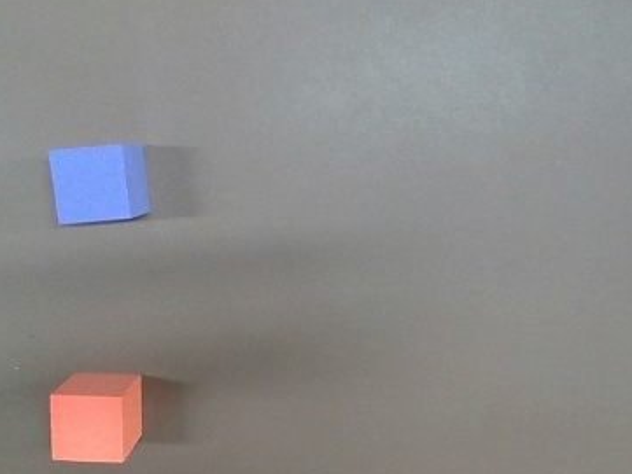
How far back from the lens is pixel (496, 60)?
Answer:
around 22.8 inches
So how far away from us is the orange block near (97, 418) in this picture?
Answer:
around 22.5 inches
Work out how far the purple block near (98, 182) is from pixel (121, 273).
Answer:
around 4.1 inches
